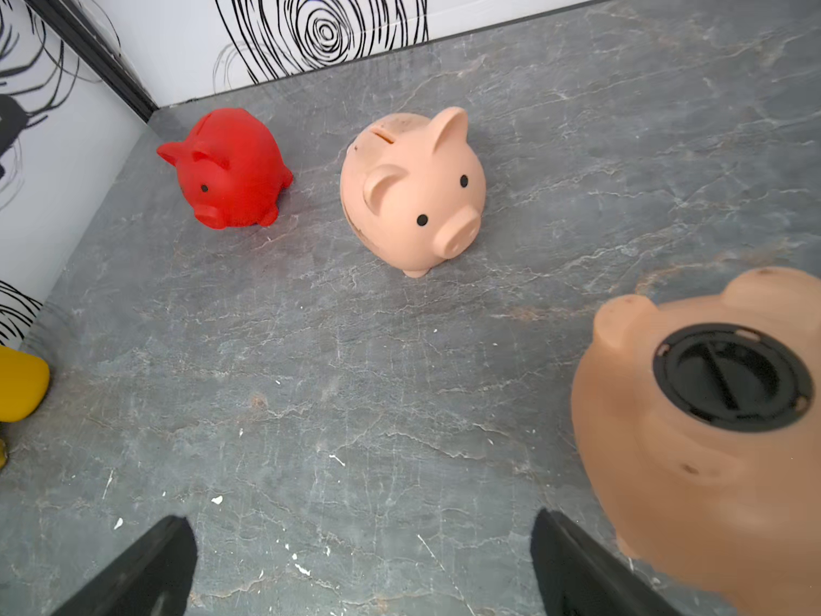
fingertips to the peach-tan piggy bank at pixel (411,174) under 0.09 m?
No
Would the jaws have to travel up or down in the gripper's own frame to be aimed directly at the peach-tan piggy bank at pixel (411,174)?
Up
